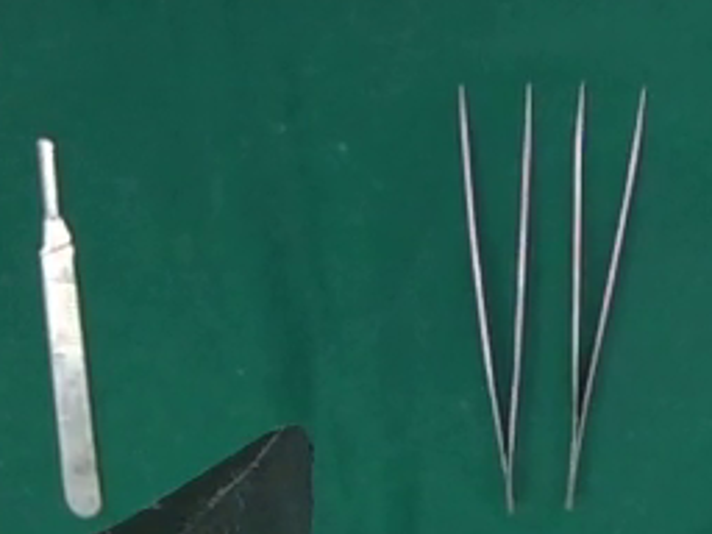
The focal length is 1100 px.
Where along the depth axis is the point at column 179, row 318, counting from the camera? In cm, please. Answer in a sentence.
The estimated depth of the point at column 179, row 318 from the camera is 32.9 cm.
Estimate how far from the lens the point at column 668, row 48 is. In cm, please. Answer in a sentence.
The point at column 668, row 48 has a depth from the camera of 27.1 cm.
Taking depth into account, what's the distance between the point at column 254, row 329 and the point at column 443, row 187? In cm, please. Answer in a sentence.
The 3D distance between the point at column 254, row 329 and the point at column 443, row 187 comes to 7.1 cm.
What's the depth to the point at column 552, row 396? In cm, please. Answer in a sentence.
From the viewpoint of this photo, the point at column 552, row 396 is 31.8 cm away.
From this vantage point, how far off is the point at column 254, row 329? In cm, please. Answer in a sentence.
The point at column 254, row 329 has a depth from the camera of 32.6 cm.
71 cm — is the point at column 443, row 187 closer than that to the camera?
Yep
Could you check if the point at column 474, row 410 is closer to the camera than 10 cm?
Nope
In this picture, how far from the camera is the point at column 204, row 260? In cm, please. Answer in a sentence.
The estimated depth of the point at column 204, row 260 from the camera is 32.0 cm.
